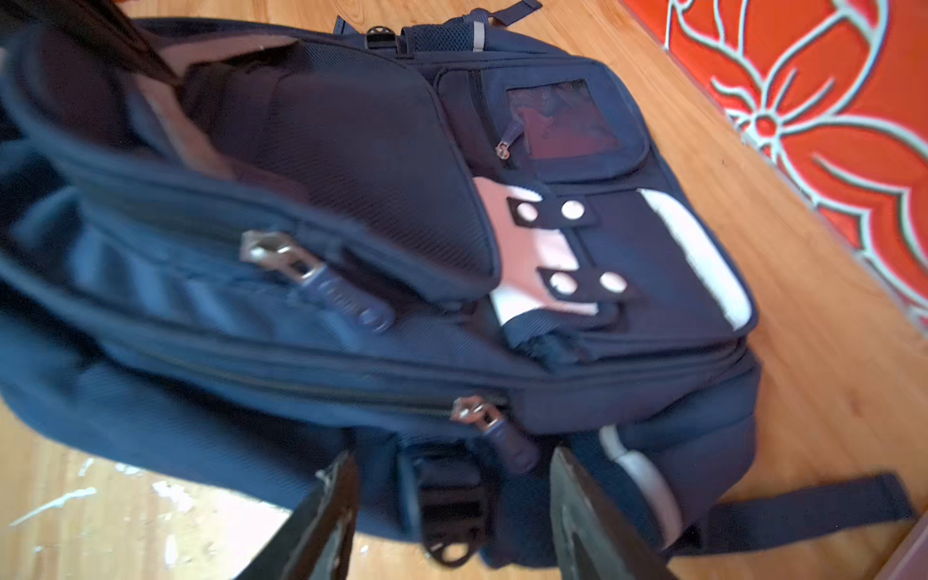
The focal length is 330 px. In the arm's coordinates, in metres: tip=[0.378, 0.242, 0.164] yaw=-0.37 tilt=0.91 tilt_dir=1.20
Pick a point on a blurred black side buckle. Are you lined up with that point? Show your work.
Blurred black side buckle: at (452, 501)
Spot straight below the gripper: (449, 459)
Gap right in the picture ≈ 0.001 m
Gap up in the picture ≈ -0.014 m
Picture right, in the arm's axes = (cos(yaw), sin(yaw)) = (cos(-0.37), sin(-0.37)) = (0.932, -0.362)
Picture up, in the arm's axes = (-sin(yaw), cos(yaw)) = (0.362, 0.932)
Move = gap right · picture right + gap up · picture up = 0.001 · (0.932, -0.362) + (-0.014) · (0.362, 0.932) = (-0.004, -0.013) m
Goal = tip + move = (0.378, 0.242) + (-0.004, -0.013) = (0.374, 0.229) m
Length of the move = √((-0.004)² + (-0.013)²) = 0.014 m
Lined up (within 0.02 m)? 0.014 < 0.02, so yes
